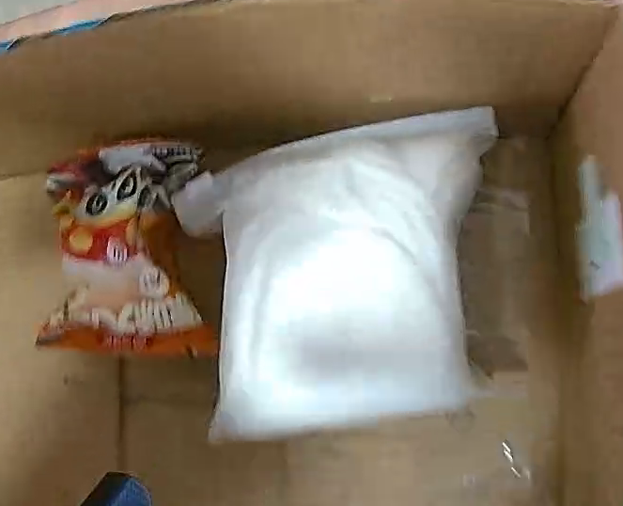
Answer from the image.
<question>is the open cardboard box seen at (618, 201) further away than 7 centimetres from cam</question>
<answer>yes</answer>
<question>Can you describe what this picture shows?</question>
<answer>A colourful orange and red snack packet and a plump white bag lie next to each other on the bottom of a cardboard box.</answer>
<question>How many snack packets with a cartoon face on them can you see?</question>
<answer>Just one</answer>
